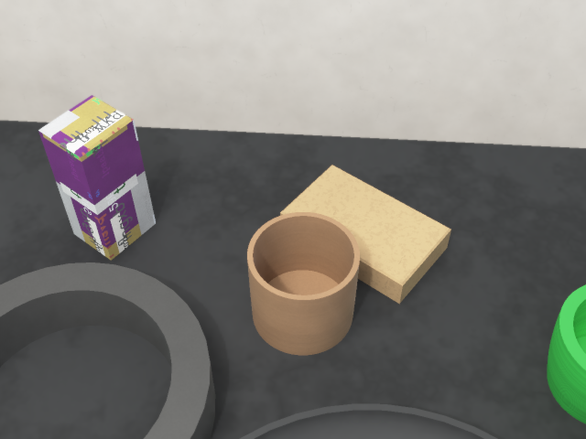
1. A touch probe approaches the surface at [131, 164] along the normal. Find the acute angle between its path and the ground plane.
roughly 0 deg
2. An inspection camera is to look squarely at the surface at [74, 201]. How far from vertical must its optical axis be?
roughly 90 deg
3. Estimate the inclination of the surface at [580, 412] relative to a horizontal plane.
roughly 79 deg
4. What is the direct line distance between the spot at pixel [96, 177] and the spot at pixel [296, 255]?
roughly 9 cm
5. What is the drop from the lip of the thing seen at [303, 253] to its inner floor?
roughly 3 cm
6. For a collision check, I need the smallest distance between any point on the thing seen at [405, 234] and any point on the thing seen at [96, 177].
roughly 6 cm
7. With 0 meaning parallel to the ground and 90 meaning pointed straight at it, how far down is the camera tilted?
roughly 49 deg
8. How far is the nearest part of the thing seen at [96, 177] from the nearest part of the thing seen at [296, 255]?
roughly 6 cm
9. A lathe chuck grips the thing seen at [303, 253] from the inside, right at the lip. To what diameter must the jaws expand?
roughly 4 cm
